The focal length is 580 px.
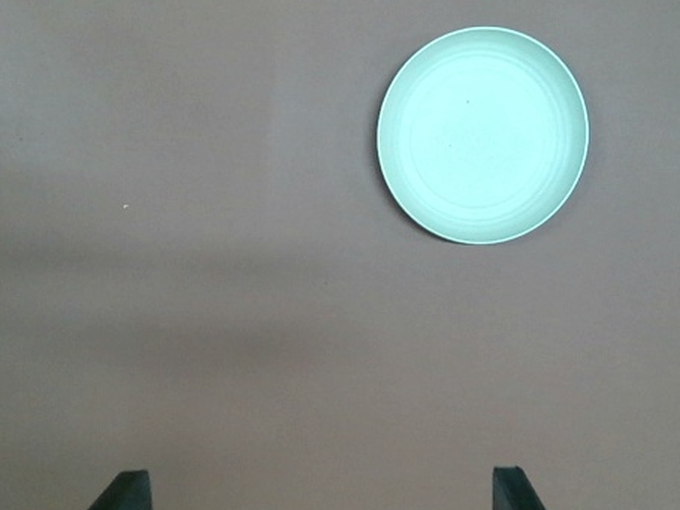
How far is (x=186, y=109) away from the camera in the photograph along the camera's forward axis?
2.061ft

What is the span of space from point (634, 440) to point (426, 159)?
1.343ft

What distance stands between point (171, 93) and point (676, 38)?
1.787 feet

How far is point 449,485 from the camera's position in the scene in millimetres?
668

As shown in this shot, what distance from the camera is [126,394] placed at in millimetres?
665

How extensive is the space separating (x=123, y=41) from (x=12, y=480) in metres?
0.517

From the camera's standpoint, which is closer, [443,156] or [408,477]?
[443,156]

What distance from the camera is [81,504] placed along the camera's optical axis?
67.9 cm

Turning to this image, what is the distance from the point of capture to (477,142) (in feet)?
2.049

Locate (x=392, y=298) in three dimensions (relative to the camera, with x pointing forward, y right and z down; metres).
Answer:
(0.646, 0.059, 0.049)

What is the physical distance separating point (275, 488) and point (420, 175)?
397 millimetres

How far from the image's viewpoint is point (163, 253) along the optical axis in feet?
2.120

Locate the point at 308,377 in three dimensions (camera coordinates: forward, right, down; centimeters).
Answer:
(65.8, -3.5, 14.0)

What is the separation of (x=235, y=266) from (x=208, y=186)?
0.093 metres

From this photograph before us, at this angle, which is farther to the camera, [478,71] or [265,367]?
[265,367]

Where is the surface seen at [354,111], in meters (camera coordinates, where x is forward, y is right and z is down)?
(0.625, 0.016, -0.154)

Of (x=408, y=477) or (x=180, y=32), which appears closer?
(x=180, y=32)

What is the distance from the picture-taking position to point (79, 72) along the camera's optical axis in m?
0.626

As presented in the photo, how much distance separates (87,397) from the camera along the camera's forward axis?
2.186 feet

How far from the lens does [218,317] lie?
653 mm

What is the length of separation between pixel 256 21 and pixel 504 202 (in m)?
0.328
